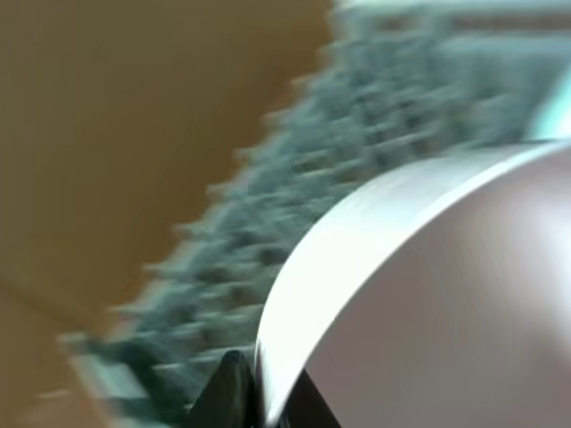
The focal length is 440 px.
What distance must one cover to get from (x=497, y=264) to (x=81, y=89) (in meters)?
0.467

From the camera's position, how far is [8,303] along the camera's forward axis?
0.476 m

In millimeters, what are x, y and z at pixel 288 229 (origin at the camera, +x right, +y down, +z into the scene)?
(2, 17, 478)

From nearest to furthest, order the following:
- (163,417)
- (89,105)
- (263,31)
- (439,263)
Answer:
(439,263) < (163,417) < (89,105) < (263,31)

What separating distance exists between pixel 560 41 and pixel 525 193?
344 mm

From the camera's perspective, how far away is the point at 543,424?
131 mm

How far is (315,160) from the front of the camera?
51.3 centimetres

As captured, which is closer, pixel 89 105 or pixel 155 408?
pixel 155 408

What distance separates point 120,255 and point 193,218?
11.3 centimetres

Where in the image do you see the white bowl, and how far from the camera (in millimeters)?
(490,311), 136 millimeters

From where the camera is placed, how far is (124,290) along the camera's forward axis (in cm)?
57.3

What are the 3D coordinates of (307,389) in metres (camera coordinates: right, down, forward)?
(0.003, 0.029, 0.071)

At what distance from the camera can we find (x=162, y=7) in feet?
1.652

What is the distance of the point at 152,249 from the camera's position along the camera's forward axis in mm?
587

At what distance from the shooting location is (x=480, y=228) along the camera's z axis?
0.127 metres

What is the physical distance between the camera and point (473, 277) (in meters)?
0.133

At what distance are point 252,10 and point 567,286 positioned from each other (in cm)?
55.6

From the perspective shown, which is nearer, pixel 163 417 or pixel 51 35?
pixel 163 417
